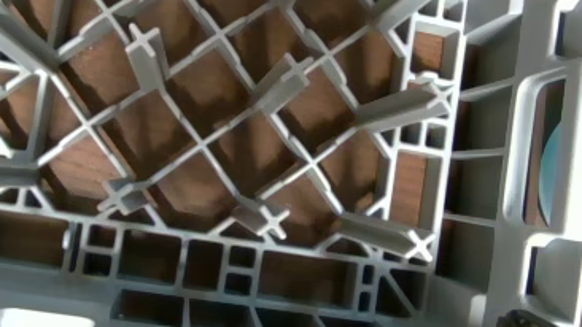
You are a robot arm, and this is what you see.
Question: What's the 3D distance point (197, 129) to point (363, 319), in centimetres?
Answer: 12.6

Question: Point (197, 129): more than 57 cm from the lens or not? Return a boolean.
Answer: False

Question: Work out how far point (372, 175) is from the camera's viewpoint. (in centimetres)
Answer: 27.7

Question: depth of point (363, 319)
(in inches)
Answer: 10.3

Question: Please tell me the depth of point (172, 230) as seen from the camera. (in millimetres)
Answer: 245

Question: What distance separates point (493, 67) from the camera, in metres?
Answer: 0.262

